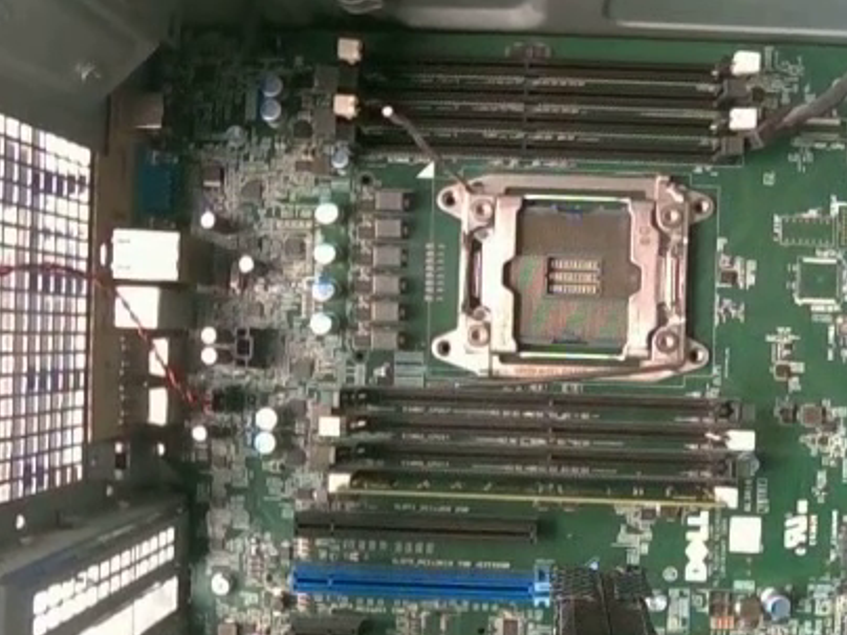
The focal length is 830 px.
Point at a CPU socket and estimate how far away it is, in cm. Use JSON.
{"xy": [575, 263], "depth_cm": 31.4}
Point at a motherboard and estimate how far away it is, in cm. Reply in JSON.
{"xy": [529, 327], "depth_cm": 31.3}
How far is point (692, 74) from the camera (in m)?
0.31
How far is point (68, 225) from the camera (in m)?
0.27
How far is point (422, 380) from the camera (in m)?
0.32
